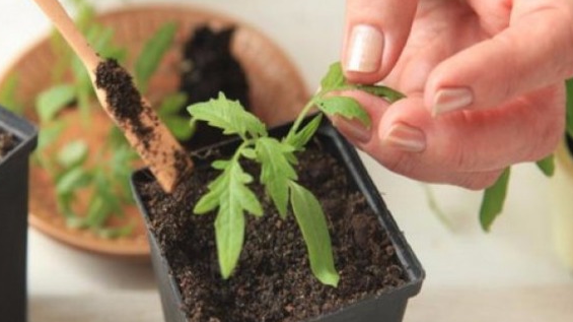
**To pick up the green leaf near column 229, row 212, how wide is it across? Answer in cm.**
1.9 cm

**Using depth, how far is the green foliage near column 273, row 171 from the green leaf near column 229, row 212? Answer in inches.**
0.7 in

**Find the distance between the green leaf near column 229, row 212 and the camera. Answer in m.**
0.435 m

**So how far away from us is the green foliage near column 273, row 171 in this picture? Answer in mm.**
438 mm

